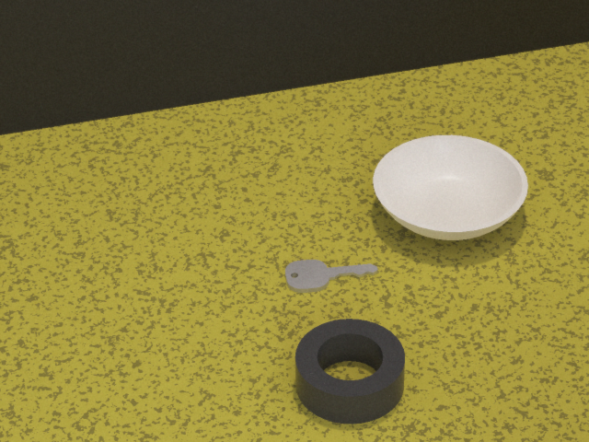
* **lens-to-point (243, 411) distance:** 81.3 cm.
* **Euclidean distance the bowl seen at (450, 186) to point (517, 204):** 5.3 cm.
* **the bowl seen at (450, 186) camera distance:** 93.6 cm.
